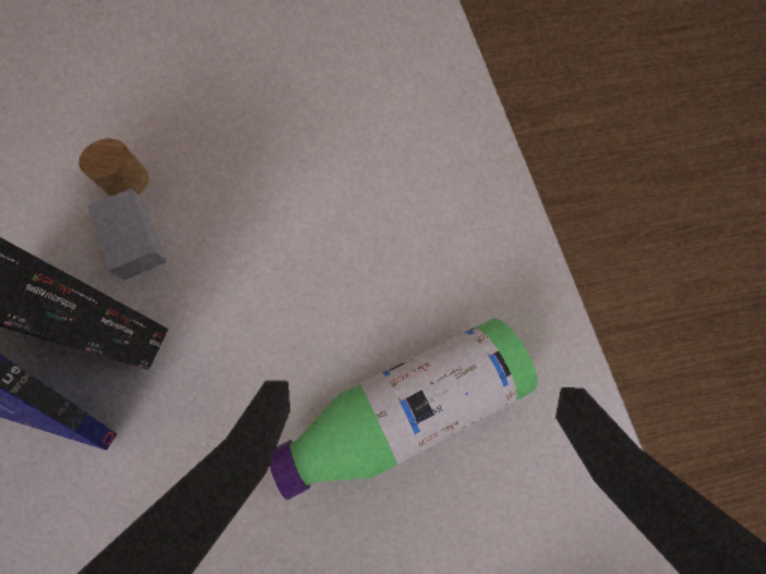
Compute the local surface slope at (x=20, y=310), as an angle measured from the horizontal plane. 90 deg
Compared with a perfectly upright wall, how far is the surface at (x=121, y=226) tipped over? 90 deg
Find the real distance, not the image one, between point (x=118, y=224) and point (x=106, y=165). 48 mm
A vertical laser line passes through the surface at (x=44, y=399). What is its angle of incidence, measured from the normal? 90 deg
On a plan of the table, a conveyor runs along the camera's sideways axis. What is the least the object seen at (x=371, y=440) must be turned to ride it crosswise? 63 deg
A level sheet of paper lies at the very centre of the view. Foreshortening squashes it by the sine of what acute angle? 69 deg
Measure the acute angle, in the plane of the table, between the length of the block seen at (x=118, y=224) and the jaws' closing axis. 61 deg
